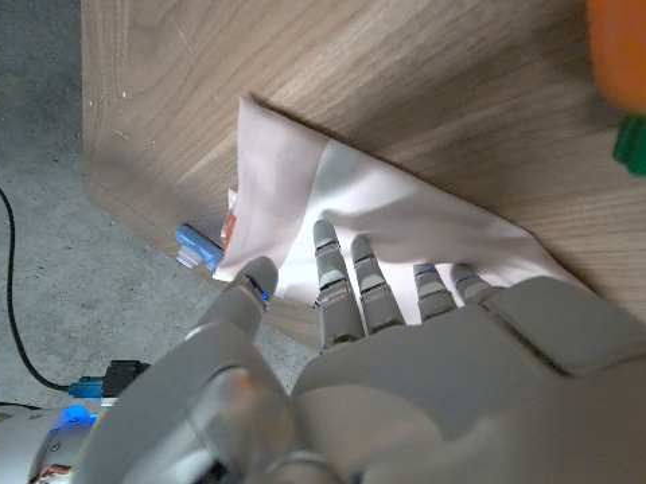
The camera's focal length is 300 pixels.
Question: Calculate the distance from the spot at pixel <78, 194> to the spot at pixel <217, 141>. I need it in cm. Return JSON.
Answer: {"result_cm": 73.1}

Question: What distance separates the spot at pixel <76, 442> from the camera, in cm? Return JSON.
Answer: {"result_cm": 21.8}

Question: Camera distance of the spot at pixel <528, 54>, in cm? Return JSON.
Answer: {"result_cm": 10.5}

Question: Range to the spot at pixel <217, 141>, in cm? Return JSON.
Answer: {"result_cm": 25.9}

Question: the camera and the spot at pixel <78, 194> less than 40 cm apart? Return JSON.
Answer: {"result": false}

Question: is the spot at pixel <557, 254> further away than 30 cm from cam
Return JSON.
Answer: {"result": false}

